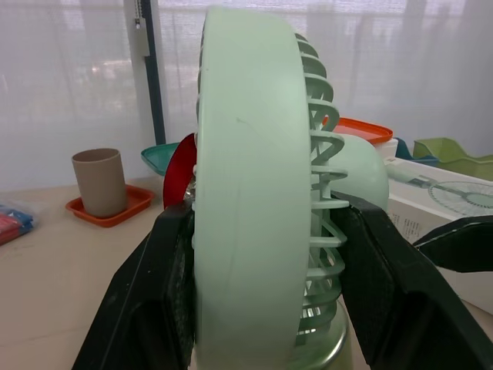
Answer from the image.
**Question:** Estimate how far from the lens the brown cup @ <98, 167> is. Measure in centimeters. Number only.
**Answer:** 45.3

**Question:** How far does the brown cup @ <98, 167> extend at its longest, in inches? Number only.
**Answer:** 4.6

